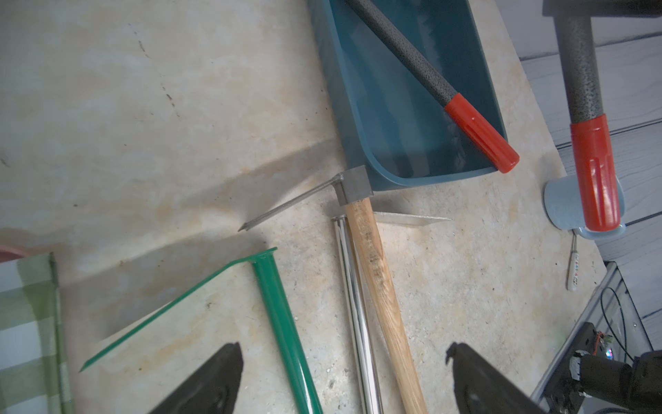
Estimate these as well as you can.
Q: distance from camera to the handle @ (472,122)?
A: ~281mm
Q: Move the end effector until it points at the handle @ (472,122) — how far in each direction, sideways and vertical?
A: 163mm to the right and 58mm up
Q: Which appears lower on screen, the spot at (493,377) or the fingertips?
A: the spot at (493,377)
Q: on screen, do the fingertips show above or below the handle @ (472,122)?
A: below
